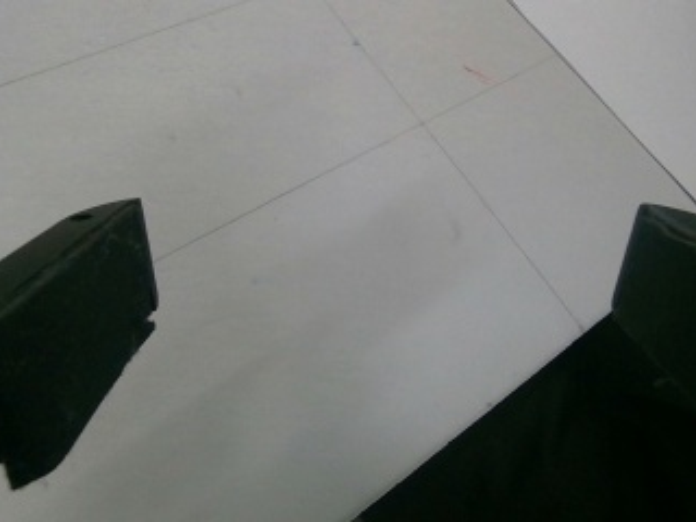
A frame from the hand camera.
the paper at x=675, y=88 distance from lens	23.2 cm
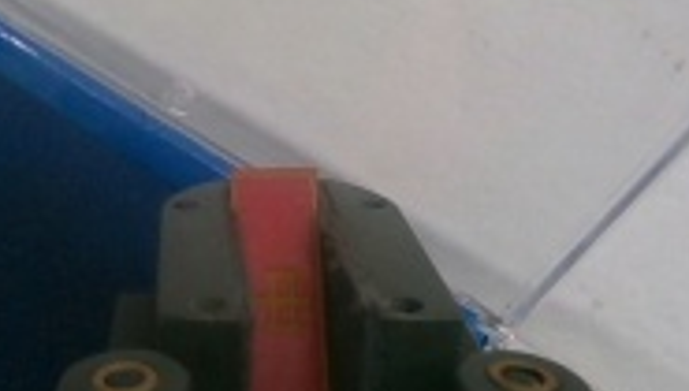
pixel x=463, y=143 distance from lens	16.5 cm
